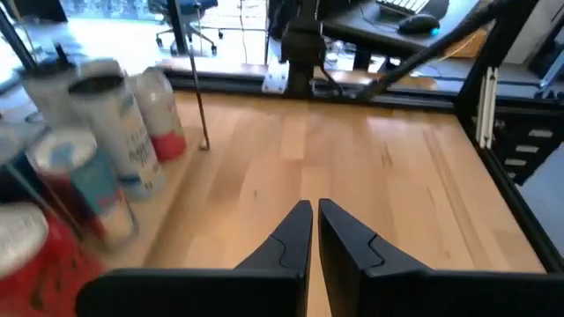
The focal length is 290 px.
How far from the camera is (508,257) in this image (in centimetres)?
38.2

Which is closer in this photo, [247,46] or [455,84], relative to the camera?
[455,84]

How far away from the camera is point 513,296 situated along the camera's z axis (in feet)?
0.11

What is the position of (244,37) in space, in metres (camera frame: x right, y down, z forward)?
(-0.415, -1.294, 2.955)

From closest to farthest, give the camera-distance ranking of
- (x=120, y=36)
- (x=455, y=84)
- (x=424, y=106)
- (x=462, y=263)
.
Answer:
1. (x=462, y=263)
2. (x=424, y=106)
3. (x=455, y=84)
4. (x=120, y=36)

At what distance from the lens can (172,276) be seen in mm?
35

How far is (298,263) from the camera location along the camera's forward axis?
0.197ft

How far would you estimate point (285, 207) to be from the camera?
1.412 ft

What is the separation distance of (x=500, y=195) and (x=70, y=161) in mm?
590

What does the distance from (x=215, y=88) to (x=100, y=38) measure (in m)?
3.30

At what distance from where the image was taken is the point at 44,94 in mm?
296

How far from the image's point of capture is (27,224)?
20.6cm

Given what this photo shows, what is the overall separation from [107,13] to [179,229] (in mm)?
4097

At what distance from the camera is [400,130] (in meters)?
0.58

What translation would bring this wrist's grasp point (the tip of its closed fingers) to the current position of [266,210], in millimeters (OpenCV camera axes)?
(-37, 54, 316)

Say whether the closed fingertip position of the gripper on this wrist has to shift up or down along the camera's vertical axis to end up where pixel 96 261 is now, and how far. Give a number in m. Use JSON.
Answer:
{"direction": "down", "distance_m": 0.072}

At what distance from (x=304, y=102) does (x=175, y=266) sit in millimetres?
429

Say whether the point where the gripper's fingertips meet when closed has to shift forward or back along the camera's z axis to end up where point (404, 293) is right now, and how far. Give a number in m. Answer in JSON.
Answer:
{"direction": "back", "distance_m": 0.068}

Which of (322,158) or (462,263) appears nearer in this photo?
(462,263)

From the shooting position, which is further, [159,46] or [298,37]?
[159,46]

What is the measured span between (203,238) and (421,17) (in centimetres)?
81.4

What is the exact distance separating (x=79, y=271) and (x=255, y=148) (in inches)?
13.36

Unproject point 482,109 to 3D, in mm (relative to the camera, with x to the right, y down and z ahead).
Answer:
(388, -103, 554)

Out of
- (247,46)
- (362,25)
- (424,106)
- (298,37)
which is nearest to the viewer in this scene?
(298,37)

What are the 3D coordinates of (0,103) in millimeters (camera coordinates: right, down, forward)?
(-591, -122, 589)

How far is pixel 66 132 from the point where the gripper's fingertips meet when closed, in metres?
0.27

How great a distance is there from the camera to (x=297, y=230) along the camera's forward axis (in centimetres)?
7.7
